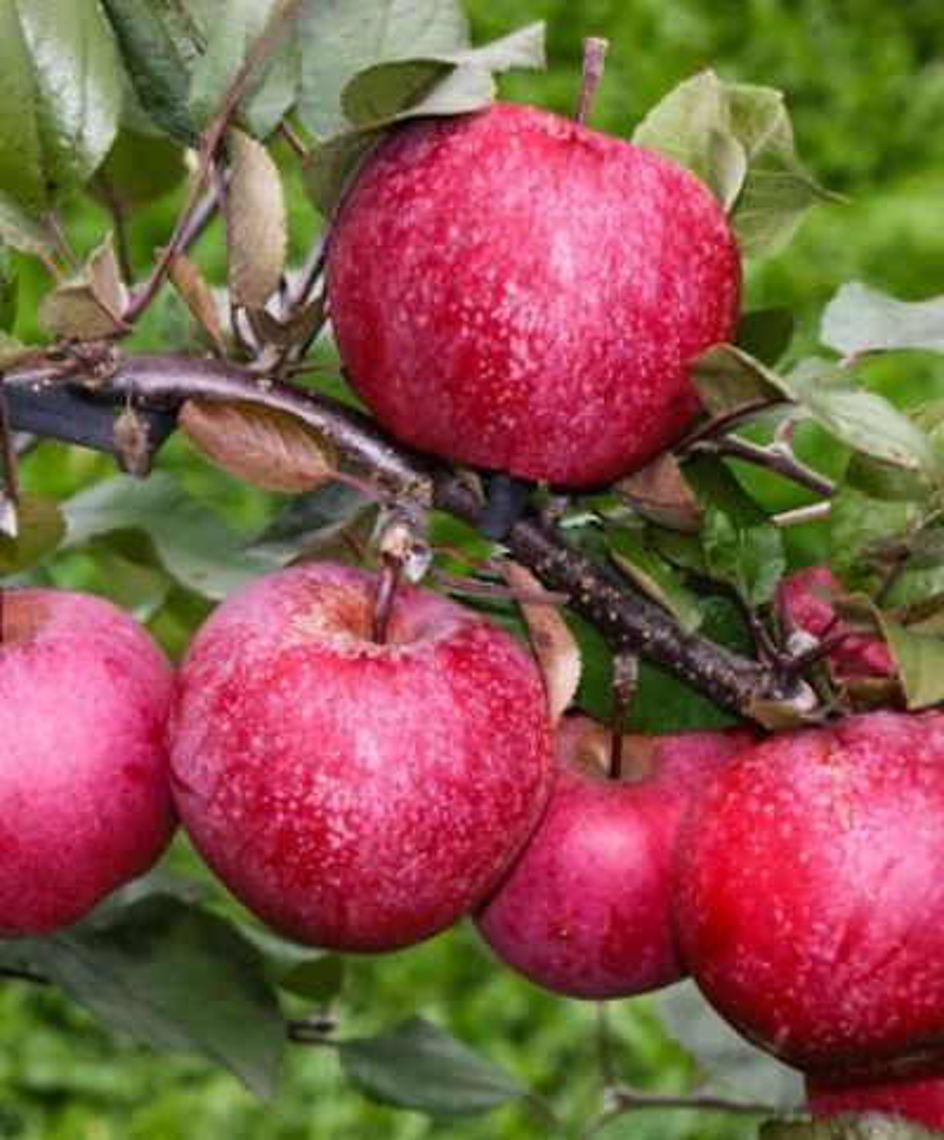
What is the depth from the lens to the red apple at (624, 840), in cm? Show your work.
Edges: (635, 734), (568, 996)
Real span across the line of sight ≈ 5.5 cm
Span in pixels = √((635 - 568)² + (996 - 734)²) = 270 px
Focal length ≈ 7310 px
Depth = focal length × real span / span in pixels = 7310 × 5.5 / 270 = 148.9 cm
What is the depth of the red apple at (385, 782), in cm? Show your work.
Edges: (361, 568), (361, 953)
Real span across the line of sight ≈ 7.4 cm
Span in pixels = 953 - 568 = 385 px
Depth = focal length × real span / span in pixels = 7310 × 7.4 / 385 = 140.5 cm
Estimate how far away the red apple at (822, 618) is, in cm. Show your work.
Edges: (794, 571), (875, 679)
Real span across the line of sight ≈ 2.7 cm
Span in pixels = √((875 - 794)² + (679 - 571)²) = 135 px
Depth = focal length × real span / span in pixels = 7310 × 2.7 / 135 = 146.2 cm
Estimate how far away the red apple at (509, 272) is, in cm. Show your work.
Edges: (327, 295), (740, 295)
Real span across the line of sight ≈ 7.9 cm
Span in pixels = 740 - 327 = 413 px
Depth = focal length × real span / span in pixels = 7310 × 7.9 / 413 = 139.8 cm
